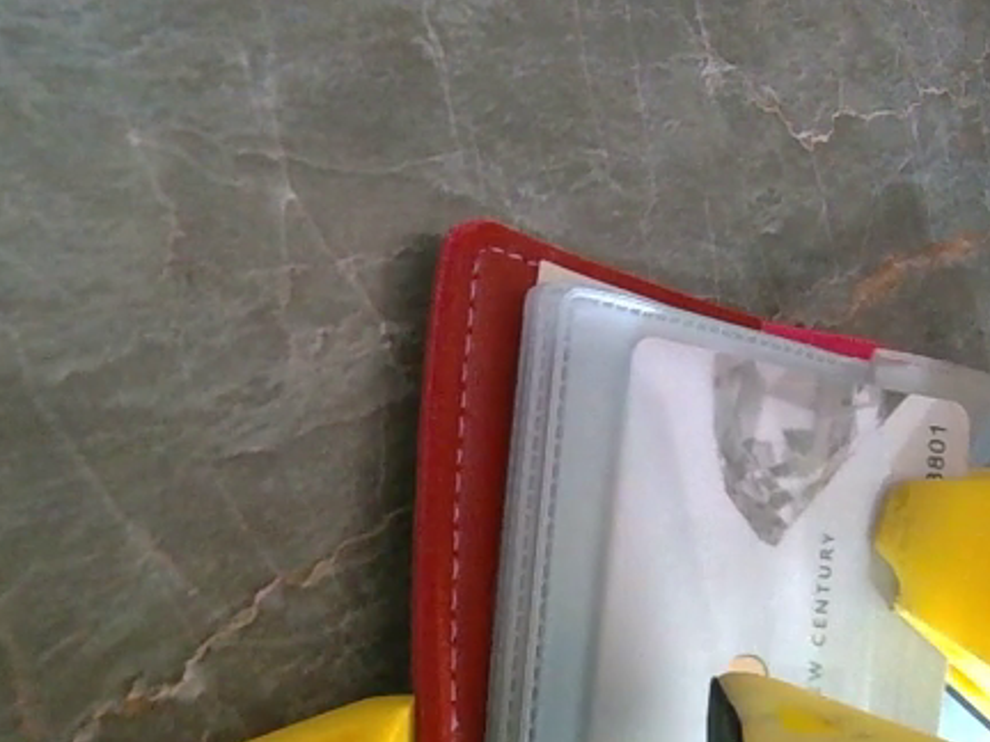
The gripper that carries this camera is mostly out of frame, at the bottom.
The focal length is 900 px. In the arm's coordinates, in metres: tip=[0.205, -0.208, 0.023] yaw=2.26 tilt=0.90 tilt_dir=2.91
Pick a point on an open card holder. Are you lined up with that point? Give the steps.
Open card holder: pixel (464, 596)
Where the gripper would land if lowered vertically: (566, 720)
Gap right in the image ≈ -0.008 m
Gap up in the image ≈ 0.013 m
Image right, in the arm's axes = (cos(yaw), sin(yaw)) = (cos(2.26), sin(2.26)) = (-0.636, 0.772)
Image up, in the arm's axes = (-sin(yaw), cos(yaw)) = (-0.772, -0.636)
Move = gap right * image right + gap up * image up = -0.008 * (-0.636, 0.772) + 0.013 * (-0.772, -0.636) = (-0.005, -0.014) m
New position = tip + move = (0.205, -0.208) + (-0.005, -0.014) = (0.200, -0.222) m
Distance to move = sqrt((-0.005)^2 + (-0.014)^2) = 0.015 m
Lined up (within 0.02 m)? 0.015 < 0.02, so yes
